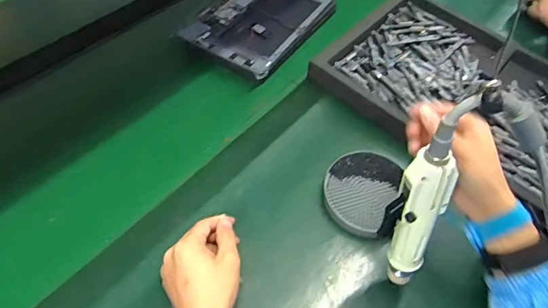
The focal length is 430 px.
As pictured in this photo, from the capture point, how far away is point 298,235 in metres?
0.498

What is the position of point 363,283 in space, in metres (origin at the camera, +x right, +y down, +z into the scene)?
(0.099, 0.142, 0.464)

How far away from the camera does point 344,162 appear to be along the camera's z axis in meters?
0.545

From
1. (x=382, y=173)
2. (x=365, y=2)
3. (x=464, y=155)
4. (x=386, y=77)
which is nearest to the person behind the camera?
(x=464, y=155)

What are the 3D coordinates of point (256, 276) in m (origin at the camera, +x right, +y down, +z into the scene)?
(-0.017, 0.131, 0.467)

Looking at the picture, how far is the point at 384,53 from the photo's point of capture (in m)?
0.651

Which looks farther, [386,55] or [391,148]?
[386,55]

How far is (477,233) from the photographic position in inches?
15.78

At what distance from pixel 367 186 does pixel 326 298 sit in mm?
151

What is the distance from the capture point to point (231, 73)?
25.49 inches

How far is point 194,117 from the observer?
62.0 cm

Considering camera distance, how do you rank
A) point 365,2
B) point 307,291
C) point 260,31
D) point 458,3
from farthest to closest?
point 365,2, point 458,3, point 260,31, point 307,291

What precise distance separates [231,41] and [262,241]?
0.339 metres

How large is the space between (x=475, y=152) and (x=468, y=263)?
16.9 centimetres

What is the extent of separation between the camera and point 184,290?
0.411 meters

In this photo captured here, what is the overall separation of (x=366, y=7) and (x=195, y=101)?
69.0cm

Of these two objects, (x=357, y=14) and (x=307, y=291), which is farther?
(x=357, y=14)

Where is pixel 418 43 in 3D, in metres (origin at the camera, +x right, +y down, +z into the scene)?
(0.234, -0.179, 0.667)

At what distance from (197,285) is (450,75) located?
0.483 meters

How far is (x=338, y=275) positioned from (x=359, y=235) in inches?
2.06

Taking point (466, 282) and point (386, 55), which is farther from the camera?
point (386, 55)

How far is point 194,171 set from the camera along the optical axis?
54.5 cm

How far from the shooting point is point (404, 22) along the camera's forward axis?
27.58 inches
